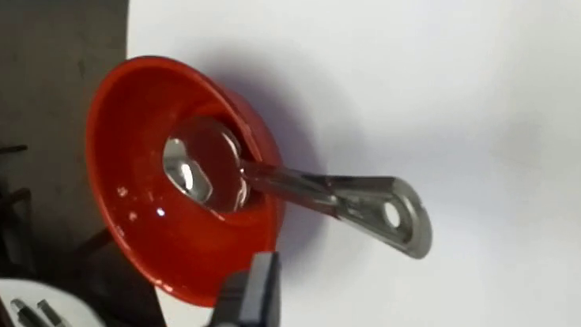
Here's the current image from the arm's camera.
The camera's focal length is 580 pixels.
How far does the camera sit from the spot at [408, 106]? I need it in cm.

31.9

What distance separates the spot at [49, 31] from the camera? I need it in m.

1.547

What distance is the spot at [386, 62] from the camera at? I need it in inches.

12.6

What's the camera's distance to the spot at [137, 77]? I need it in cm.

35.2

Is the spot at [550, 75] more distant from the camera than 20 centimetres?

yes

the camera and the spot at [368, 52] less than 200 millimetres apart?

no

